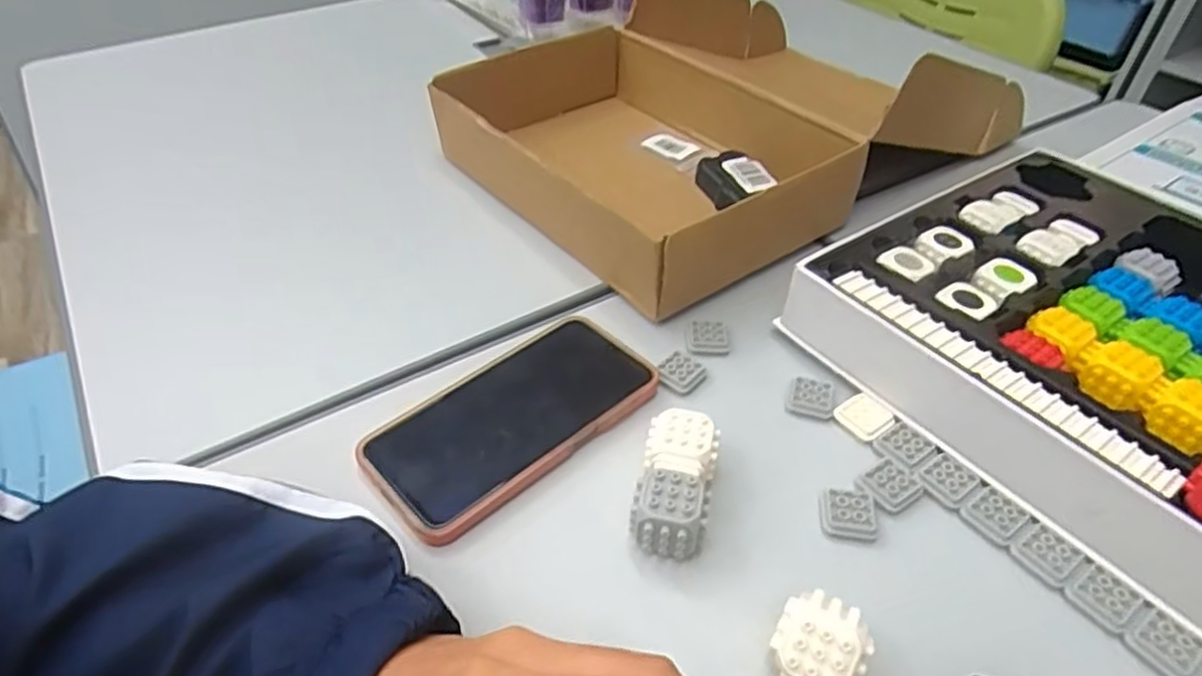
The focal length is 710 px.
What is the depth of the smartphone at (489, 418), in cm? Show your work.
Opposite edges: (389, 506), (619, 341)
Physical size across the line of sight ≈ 16.5 cm
Size in pixels = √((619 − 389)² + (506 − 341)²) = 283 px
Depth = focal length × physical size ÷ size in pixels = 710 × 16.5 ÷ 283 = 41.4 cm
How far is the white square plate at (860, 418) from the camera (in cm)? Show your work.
Opposite edges: (844, 401), (884, 433)
Physical size across the line of sight ≈ 3.0 cm
Size in pixels = √((884 − 844)² + (433 − 401)²) = 51 px
Depth = focal length × physical size ÷ size in pixels = 710 × 3.0 ÷ 51 = 41.8 cm
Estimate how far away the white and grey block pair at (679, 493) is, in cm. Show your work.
Opposite edges: (690, 410), (661, 558)
Physical size across the line of sight ≈ 7.7 cm
Size in pixels = √((690 − 661)² + (558 − 410)²) = 151 px
Depth = focal length × physical size ÷ size in pixels = 710 × 7.7 ÷ 151 = 36.2 cm
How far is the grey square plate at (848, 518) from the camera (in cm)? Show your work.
Opposite edges: (819, 516), (877, 517)
Physical size across the line of sight ≈ 3.0 cm
Size in pixels = √((877 − 819)² + (517 − 516)²) = 58 px
Depth = focal length × physical size ÷ size in pixels = 710 × 3.0 ÷ 58 = 36.7 cm
